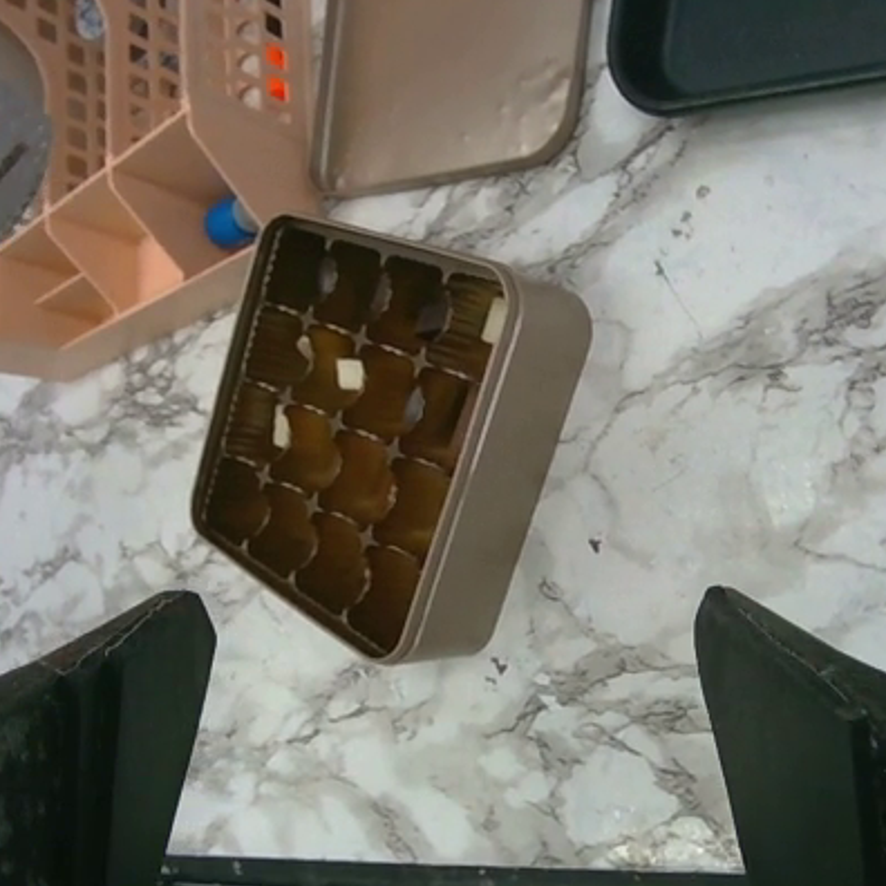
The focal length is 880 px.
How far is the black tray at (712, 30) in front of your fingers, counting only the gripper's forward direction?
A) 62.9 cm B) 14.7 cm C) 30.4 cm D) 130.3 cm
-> C)
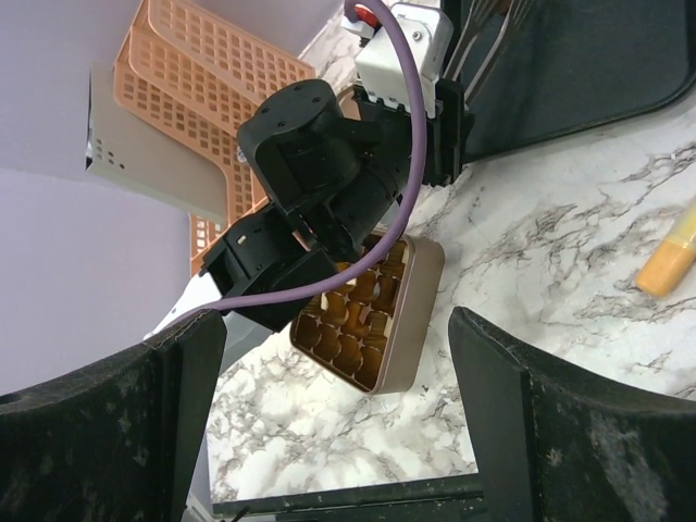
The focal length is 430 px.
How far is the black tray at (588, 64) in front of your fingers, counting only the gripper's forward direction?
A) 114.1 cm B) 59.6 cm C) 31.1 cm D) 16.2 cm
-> C)
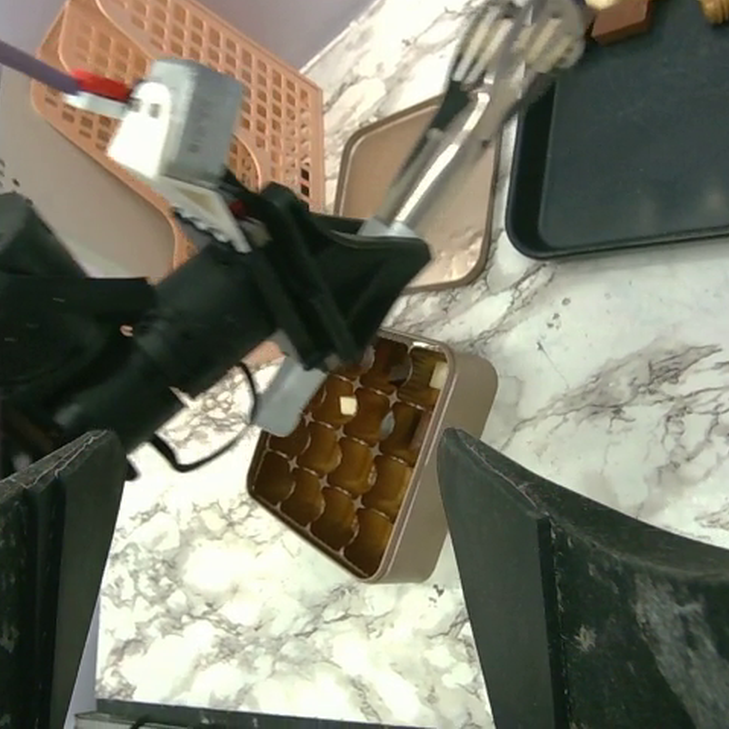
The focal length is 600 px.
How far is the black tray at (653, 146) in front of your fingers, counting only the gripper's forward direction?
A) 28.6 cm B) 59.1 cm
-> A)
